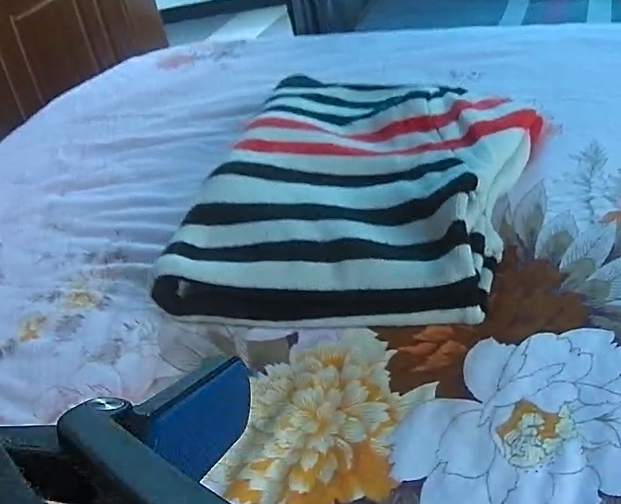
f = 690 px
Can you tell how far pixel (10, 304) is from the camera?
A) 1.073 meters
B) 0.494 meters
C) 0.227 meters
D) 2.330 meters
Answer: B
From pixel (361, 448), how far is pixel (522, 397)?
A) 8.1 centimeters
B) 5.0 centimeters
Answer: A
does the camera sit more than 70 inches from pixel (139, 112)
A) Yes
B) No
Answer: B
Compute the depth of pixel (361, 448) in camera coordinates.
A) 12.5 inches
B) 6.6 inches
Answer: A
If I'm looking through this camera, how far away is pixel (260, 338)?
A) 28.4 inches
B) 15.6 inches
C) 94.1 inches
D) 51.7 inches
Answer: B
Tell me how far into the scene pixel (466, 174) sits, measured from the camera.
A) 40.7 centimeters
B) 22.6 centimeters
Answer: A
